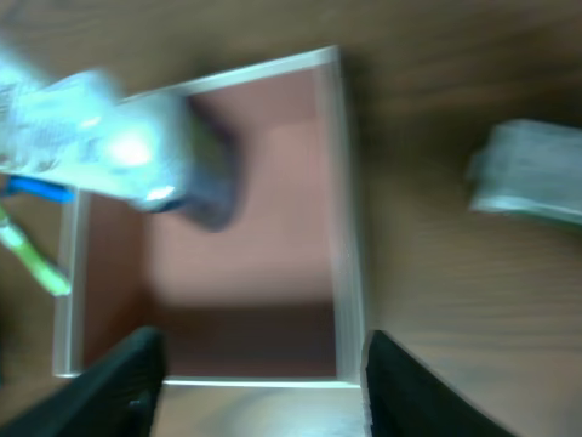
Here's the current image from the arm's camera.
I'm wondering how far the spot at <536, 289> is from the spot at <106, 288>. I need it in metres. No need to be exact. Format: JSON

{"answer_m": 0.31}

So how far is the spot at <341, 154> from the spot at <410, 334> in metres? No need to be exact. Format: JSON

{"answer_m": 0.14}

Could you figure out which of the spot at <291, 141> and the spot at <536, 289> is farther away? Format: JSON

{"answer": "spot at <291, 141>"}

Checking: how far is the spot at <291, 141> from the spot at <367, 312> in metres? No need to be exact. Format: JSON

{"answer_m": 0.15}

